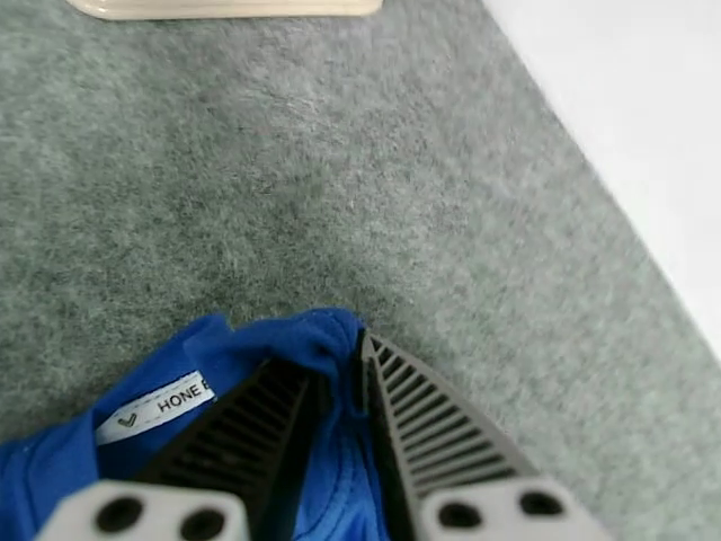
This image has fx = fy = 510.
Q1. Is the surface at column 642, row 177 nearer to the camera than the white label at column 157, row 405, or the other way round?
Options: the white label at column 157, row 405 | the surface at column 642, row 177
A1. the white label at column 157, row 405

